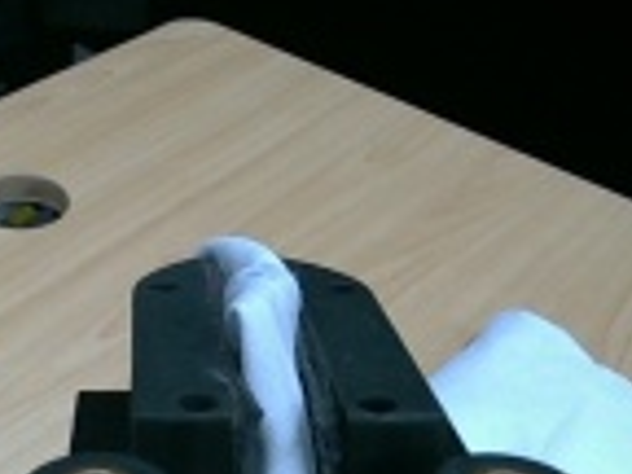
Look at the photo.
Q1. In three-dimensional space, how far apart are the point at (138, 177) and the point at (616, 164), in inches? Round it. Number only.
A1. 27

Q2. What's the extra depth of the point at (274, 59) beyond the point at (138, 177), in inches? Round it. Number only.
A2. 5

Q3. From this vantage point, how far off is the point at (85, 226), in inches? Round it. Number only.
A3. 18

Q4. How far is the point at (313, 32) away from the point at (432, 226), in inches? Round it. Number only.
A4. 32

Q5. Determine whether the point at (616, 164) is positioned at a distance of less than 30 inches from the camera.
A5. Nope.

